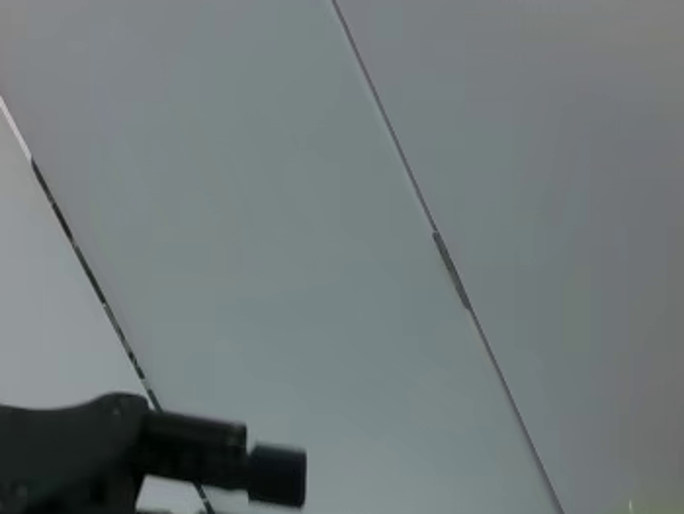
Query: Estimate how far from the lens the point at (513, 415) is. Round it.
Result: approx. 66 cm
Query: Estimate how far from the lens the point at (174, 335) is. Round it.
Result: approx. 91 cm
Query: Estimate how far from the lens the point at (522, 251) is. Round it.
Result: approx. 60 cm
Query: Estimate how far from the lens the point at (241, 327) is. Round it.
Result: approx. 84 cm
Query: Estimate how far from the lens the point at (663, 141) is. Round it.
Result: approx. 51 cm
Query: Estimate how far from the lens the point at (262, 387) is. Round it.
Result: approx. 85 cm
